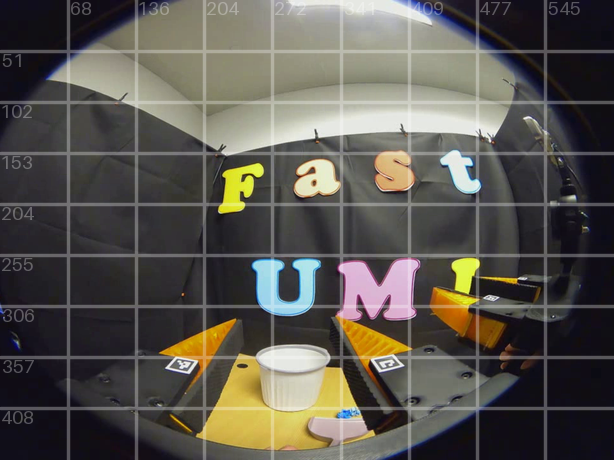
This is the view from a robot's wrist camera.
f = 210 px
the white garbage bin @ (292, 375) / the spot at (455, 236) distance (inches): 34.0
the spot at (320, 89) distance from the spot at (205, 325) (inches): 90.1
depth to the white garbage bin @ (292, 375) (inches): 15.5
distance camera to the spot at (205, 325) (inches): 32.7
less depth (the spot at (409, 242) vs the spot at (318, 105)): spot at (409, 242)
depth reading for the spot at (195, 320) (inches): 31.8
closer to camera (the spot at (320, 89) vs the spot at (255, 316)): spot at (255, 316)
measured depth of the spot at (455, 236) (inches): 29.0
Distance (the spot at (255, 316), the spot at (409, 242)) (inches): 30.6
